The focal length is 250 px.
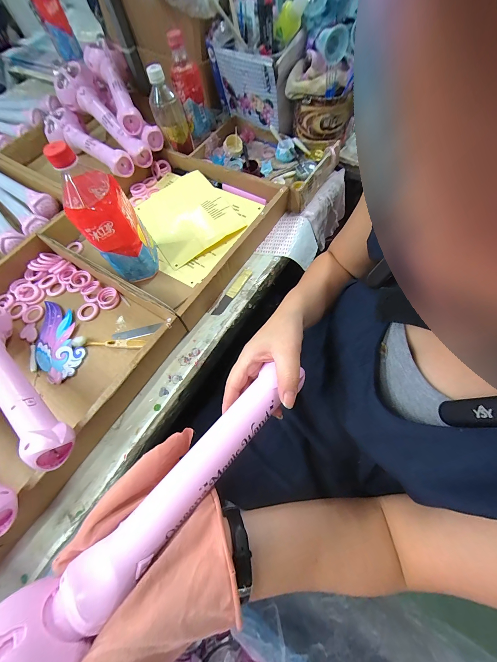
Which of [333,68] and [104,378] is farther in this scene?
[333,68]

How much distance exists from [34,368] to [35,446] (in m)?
0.20

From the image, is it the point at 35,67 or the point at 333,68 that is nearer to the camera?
the point at 333,68

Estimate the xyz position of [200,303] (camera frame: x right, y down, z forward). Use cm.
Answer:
(-8.1, -4.5, 42.3)

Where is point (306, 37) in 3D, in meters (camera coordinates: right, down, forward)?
(0.119, -0.606, 0.520)

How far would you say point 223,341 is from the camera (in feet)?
1.44

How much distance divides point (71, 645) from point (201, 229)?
54.6cm

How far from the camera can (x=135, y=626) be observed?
168 mm

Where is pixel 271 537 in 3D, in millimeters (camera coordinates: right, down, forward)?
(20, 183, 223)

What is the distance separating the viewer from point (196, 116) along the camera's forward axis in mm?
594

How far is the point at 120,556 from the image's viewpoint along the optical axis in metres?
0.20

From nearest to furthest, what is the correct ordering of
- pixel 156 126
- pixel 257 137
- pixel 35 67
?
pixel 156 126, pixel 257 137, pixel 35 67

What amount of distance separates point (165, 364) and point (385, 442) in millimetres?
323

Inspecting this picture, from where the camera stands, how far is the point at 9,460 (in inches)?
14.93

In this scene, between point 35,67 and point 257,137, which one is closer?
point 257,137

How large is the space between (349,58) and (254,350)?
25.27 inches

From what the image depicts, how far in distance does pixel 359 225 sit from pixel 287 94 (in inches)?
17.43

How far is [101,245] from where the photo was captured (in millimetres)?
391

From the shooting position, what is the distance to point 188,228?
0.52m

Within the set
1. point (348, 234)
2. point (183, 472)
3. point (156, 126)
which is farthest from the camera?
point (156, 126)

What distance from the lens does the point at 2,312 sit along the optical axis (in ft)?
1.42

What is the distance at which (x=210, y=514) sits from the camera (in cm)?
21.8

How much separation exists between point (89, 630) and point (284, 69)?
0.84 metres
